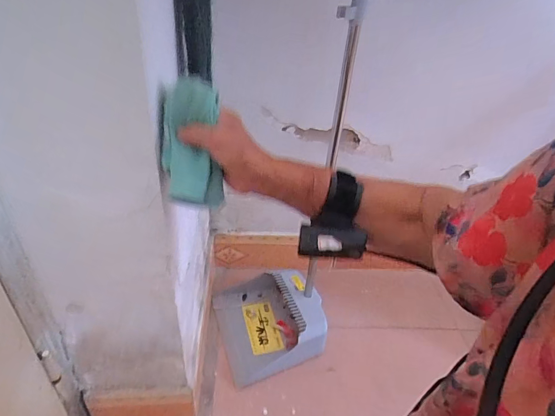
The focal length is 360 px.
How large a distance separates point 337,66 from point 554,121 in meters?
0.541

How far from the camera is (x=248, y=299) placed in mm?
987

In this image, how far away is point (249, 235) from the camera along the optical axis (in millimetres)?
1010

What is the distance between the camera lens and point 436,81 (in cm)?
76.6

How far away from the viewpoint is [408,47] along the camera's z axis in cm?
67.0

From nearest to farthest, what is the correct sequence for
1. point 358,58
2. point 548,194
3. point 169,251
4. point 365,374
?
point 548,194
point 169,251
point 358,58
point 365,374

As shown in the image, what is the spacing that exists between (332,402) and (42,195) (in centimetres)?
70.0

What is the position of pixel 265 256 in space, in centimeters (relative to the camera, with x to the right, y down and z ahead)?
(-3.7, 13.2, 104.2)

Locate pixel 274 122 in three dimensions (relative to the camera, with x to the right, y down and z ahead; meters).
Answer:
(-0.009, -0.199, 0.831)

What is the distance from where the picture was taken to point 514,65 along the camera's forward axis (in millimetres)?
763

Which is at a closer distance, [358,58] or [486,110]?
[358,58]

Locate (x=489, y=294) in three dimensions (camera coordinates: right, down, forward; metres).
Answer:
(0.156, 0.063, 0.286)

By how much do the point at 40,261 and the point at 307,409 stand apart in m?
0.600

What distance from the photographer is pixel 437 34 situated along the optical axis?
0.665m

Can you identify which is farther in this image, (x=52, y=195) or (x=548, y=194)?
(x=52, y=195)

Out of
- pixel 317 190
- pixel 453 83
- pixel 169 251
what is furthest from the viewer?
pixel 453 83

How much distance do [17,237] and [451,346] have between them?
91.1 cm

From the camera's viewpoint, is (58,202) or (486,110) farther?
(486,110)

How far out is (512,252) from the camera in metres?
0.253

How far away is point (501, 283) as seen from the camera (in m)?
0.276

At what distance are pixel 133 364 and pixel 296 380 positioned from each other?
367 mm

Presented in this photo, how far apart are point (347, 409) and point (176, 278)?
0.517 metres

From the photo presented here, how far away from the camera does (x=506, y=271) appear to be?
26.7 cm
